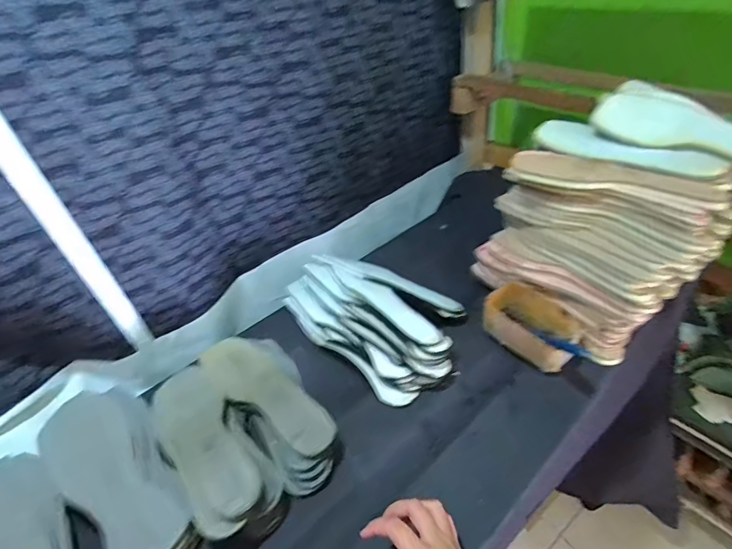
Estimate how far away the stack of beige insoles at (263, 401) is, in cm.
56.9
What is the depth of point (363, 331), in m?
0.636
